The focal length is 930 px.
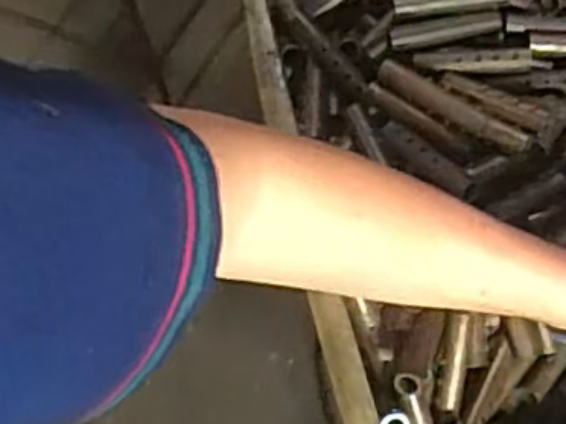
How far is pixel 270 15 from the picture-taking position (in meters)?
0.69

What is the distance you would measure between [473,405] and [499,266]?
0.514 ft

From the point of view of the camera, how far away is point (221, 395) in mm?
1421

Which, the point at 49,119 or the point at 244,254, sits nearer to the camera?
the point at 49,119

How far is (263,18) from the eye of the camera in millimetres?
676

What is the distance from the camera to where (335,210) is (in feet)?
1.30

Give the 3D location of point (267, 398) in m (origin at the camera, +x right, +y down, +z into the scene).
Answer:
(-0.021, 0.277, 1.407)

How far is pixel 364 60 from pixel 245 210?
27.4 cm

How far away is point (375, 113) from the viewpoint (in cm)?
60.0

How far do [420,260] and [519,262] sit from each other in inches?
2.04

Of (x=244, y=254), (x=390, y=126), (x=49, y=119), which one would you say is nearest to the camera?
(x=49, y=119)

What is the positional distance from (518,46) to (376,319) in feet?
0.67

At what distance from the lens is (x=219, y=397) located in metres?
1.42

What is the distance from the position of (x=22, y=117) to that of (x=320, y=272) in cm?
19.1

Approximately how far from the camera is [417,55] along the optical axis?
1.984ft

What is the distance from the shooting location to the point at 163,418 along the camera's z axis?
56.12 inches

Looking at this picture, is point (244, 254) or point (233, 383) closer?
point (244, 254)

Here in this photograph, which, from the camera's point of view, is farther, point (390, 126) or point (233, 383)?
point (233, 383)

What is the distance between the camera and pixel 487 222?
435 mm

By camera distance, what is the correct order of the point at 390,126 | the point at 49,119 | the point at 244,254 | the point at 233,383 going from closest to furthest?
1. the point at 49,119
2. the point at 244,254
3. the point at 390,126
4. the point at 233,383

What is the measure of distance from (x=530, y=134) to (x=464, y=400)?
0.17m

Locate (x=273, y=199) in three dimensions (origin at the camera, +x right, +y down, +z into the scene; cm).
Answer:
(-0.3, -0.5, 38.2)

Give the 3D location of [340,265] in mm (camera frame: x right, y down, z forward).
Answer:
(25, 23, 410)
